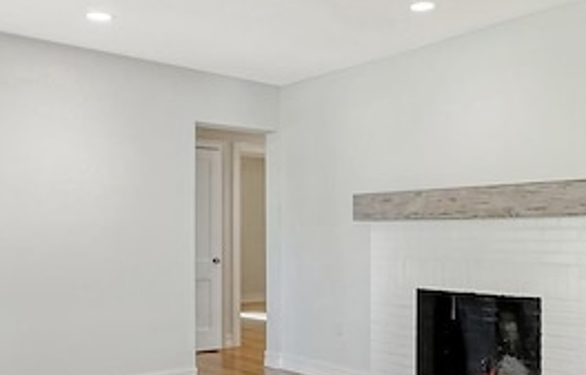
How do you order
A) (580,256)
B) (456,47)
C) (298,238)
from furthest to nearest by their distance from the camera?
(298,238) > (456,47) > (580,256)

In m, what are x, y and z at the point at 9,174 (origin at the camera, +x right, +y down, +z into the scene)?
(-1.95, -0.09, 4.51)

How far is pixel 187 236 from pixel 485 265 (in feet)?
7.84

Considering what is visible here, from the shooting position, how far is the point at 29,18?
4.21 m

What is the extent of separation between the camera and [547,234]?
12.8 feet

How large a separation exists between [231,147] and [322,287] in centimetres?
223

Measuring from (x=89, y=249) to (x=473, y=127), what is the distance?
2881mm

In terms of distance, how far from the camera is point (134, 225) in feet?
16.7

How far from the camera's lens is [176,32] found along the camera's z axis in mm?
4477

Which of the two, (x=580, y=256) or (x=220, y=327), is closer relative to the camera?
(x=580, y=256)

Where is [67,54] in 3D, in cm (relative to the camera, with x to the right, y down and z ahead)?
(-164, -96, 483)

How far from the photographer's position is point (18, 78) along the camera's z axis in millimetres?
4599

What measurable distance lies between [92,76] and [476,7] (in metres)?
2.76

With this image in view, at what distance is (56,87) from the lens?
4.76m

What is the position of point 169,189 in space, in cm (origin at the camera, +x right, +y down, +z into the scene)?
(-100, 2, 531)

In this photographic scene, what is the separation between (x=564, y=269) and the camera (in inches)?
150

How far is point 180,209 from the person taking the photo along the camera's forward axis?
17.5 ft

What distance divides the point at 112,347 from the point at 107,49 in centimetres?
223

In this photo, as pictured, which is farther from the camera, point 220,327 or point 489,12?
point 220,327

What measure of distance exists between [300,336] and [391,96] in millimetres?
2250

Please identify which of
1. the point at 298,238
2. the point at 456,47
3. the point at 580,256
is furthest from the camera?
the point at 298,238

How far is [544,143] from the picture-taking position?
4.07 metres

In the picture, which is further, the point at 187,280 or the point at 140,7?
the point at 187,280
